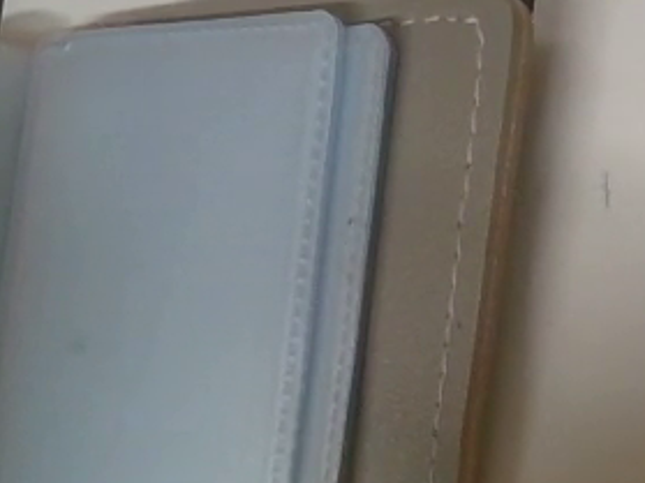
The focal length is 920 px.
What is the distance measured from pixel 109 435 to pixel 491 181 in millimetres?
58

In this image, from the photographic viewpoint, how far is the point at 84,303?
4.74 inches

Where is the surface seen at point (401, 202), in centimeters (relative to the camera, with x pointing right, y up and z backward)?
(0.8, 0.4, -9.4)

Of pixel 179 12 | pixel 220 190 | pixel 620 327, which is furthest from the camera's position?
pixel 179 12

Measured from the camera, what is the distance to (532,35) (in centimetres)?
9.6

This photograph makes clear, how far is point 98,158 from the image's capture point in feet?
0.401

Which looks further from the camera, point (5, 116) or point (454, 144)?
point (5, 116)

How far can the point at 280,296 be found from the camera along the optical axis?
100 mm

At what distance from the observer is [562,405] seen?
0.288ft

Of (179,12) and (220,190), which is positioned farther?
(179,12)

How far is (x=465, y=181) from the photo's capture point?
90 mm

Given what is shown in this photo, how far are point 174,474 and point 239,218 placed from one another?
3.1 centimetres

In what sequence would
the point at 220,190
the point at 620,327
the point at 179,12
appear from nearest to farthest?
1. the point at 620,327
2. the point at 220,190
3. the point at 179,12

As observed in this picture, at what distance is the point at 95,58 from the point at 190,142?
2.3cm

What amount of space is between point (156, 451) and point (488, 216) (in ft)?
0.163

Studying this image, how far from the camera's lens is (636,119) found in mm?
88

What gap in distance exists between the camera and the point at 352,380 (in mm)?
93

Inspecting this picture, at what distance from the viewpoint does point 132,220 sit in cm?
11.6

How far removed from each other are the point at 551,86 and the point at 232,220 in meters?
0.038

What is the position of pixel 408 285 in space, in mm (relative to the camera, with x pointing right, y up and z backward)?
(9, -5, -92)

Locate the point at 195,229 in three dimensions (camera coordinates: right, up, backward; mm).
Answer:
(-15, 1, -109)

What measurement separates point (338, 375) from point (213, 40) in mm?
44
